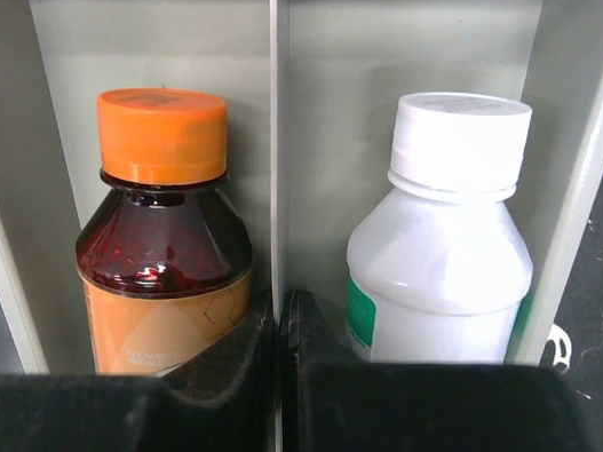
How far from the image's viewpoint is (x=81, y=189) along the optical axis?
156mm

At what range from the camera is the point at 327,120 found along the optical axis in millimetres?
144

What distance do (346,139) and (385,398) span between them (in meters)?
0.121

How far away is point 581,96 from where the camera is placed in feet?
0.395

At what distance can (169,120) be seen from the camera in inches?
4.37

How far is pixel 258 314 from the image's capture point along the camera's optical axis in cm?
11.6

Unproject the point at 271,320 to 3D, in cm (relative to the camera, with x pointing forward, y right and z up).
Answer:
(11.8, -0.8, -2.5)

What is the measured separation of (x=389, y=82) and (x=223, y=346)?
0.095 meters

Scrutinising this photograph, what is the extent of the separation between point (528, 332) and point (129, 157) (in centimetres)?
12.6

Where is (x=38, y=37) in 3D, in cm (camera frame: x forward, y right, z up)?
(14.1, -8.1, 5.8)

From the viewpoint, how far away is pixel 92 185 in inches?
6.13

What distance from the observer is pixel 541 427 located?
31mm

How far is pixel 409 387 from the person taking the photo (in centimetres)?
3.3

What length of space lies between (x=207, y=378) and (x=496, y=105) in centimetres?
9.6

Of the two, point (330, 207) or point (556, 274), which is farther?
point (330, 207)

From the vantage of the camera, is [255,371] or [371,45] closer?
[255,371]

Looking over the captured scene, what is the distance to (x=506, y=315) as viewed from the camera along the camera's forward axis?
122mm

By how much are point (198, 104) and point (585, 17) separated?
105 millimetres

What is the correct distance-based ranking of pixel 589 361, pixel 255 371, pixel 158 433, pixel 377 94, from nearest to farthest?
1. pixel 158 433
2. pixel 255 371
3. pixel 377 94
4. pixel 589 361

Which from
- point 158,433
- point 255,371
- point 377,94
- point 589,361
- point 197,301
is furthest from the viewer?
point 589,361

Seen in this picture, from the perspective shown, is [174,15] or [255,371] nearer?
[255,371]

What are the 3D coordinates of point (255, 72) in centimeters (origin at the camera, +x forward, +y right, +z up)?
(14.0, -1.4, 4.7)
